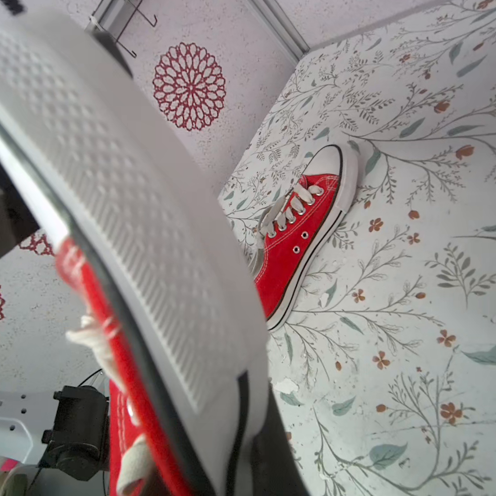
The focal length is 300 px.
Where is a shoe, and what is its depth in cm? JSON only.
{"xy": [302, 218], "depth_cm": 36.1}
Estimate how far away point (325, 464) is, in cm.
26.4
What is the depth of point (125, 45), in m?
0.60
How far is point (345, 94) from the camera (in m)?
0.50
